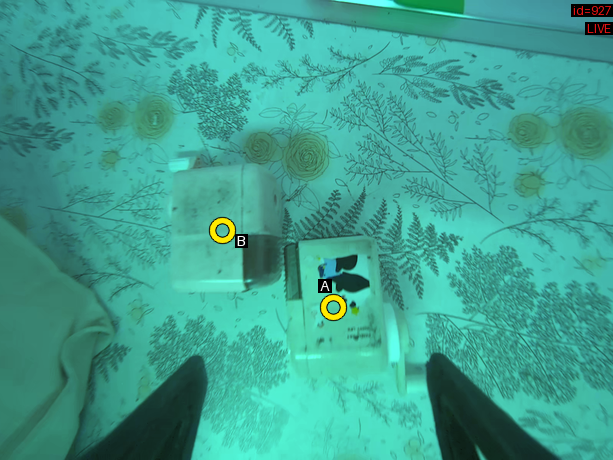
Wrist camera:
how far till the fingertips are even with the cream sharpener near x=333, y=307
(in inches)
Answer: 2.3 inches
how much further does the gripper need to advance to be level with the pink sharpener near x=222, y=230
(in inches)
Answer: 3.2 inches
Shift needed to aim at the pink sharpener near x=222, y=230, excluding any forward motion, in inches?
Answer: Left by 2.4 inches; up by 0.5 inches
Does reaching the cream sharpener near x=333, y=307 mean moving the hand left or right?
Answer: Right
